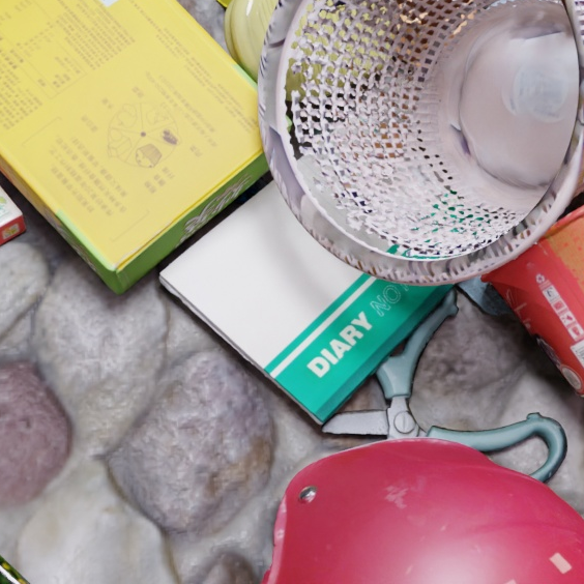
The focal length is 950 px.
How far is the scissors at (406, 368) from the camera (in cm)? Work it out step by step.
Edge pixels: (323, 423), (554, 474)
Physical size across the view ≈ 16.2 cm
Apparent size = √((554 - 323)² + (474 - 423)²) = 237 px
Distance from the camera = focal length · physical size / apparent size = 950 · 16.2 / 237 = 64.9 cm
